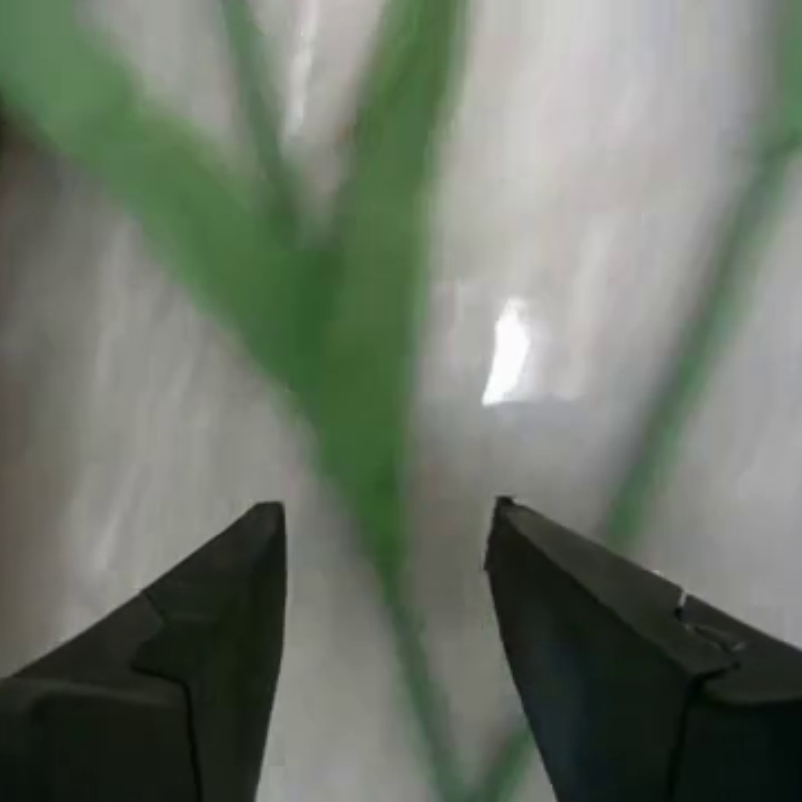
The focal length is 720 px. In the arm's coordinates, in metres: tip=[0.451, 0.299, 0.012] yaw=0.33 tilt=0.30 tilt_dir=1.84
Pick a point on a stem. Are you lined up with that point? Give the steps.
Stem: pixel (411, 669)
Where the gripper would land: (391, 528)
Offset right in the picture ≈ 0.004 m
Offset up in the picture ≈ -0.023 m
Picture right, in the arm's axes = (cos(yaw), sin(yaw)) = (cos(0.33), sin(0.33)) = (0.946, 0.324)
Picture up, in the arm's axes = (-sin(yaw), cos(yaw)) = (-0.324, 0.946)
Move = offset right · picture right + offset up · picture up = 0.004 · (0.946, 0.324) + (-0.023) · (-0.324, 0.946) = (0.011, -0.020) m
Target = tip + move = (0.451, 0.299) + (0.011, -0.020) = (0.462, 0.279) m
Distance to move = √(0.011² + (-0.020)²) = 0.023 m
Lined up (within 0.02 m)? 0.023 ≥ 0.02, so no
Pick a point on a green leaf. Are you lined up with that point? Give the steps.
Green leaf: pixel (344, 335)
Where the gripper would land: (391, 528)
Offset right in the picture ≈ -0.008 m
Offset up in the picture ≈ 0.030 m
Picture right, in the arm's axes = (cos(yaw), sin(yaw)) = (cos(0.33), sin(0.33)) = (0.946, 0.324)
Picture up, in the arm's axes = (-sin(yaw), cos(yaw)) = (-0.324, 0.946)
Move = offset right · picture right + offset up · picture up = -0.008 · (0.946, 0.324) + 0.030 · (-0.324, 0.946) = (-0.017, 0.026) m
Target = tip + move = (0.451, 0.299) + (-0.017, 0.026) = (0.434, 0.325) m
Distance to move = √((-0.017)² + 0.026²) = 0.031 m
Lined up (within 0.02 m)? 0.031 ≥ 0.02, so no
